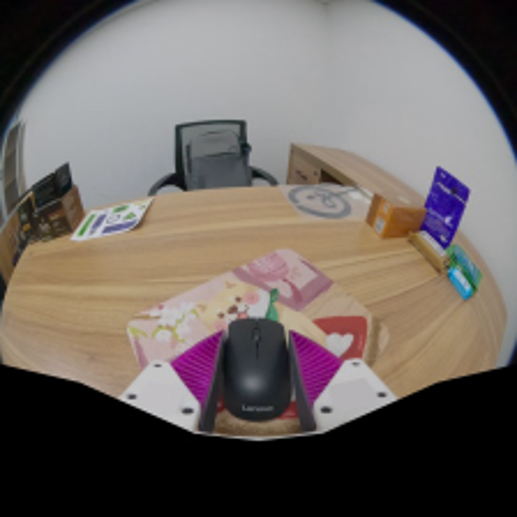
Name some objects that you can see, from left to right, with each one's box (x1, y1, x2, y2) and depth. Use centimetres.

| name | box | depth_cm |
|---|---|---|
| white printed paper | [72, 198, 152, 240] | 35.9 |
| pink mouse pad | [127, 249, 388, 436] | 25.2 |
| black office chair | [148, 120, 277, 196] | 91.2 |
| wooden cabinet | [286, 150, 321, 185] | 106.5 |
| brown cardboard box | [367, 194, 427, 238] | 34.0 |

